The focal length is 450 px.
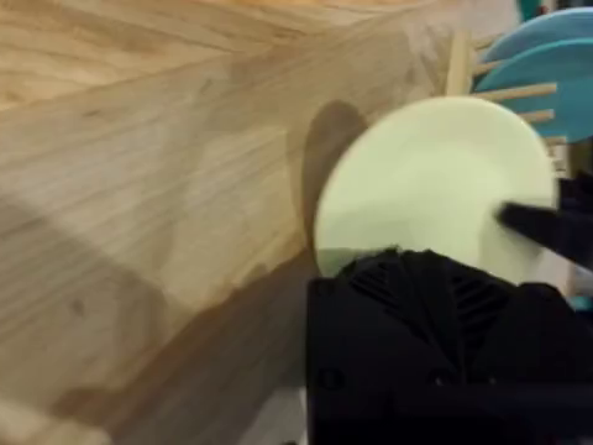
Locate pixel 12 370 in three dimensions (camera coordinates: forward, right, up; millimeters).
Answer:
(103, -65, -34)

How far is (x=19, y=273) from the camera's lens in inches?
4.06

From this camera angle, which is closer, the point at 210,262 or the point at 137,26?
the point at 137,26

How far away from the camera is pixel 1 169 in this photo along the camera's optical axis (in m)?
0.100

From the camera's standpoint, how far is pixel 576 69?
299mm

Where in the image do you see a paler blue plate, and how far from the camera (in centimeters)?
(577,26), 29.3 centimeters

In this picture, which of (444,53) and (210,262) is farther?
(444,53)

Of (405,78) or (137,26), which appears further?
(405,78)

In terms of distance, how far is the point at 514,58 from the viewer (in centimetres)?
30.6

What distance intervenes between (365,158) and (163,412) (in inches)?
4.75

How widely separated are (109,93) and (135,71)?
1.1cm

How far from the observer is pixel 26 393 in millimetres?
105

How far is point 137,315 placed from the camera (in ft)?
0.420

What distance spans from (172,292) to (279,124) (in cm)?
8.0

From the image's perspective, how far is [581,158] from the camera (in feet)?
4.173

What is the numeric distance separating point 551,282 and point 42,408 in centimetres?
81.4

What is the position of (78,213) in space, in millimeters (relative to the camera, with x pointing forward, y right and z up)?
(114, -55, 2)

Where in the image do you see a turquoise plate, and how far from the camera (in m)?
(589, 79), 0.303 m

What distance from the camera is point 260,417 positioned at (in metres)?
0.170
